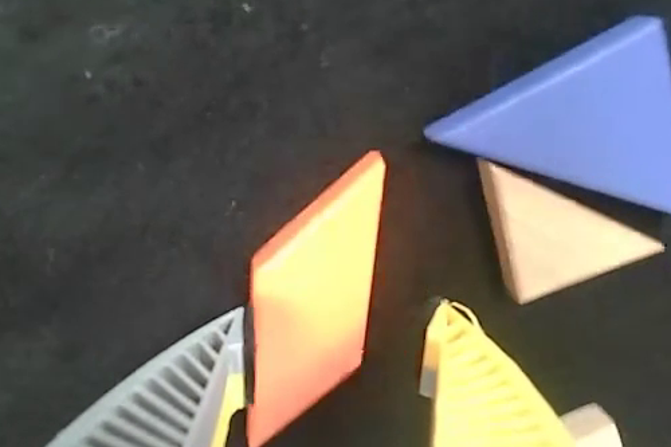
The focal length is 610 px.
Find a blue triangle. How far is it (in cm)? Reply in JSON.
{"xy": [592, 121], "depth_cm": 12.3}
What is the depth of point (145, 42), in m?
0.112
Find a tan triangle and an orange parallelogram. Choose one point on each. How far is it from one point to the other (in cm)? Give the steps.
Tan triangle: at (552, 236), depth ≈ 13.1 cm
Orange parallelogram: at (317, 298), depth ≈ 13.2 cm
Difference in the image plane ≈ 5.2 cm
Depth difference = 13.2 - 13.1 = 0.1 cm
Distance = sqrt(difference in the image plane^2 + depth difference^2) = sqrt(5.2^2 + 0.1^2) = 5.2 cm
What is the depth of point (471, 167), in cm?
13.0
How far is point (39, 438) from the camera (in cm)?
14.2
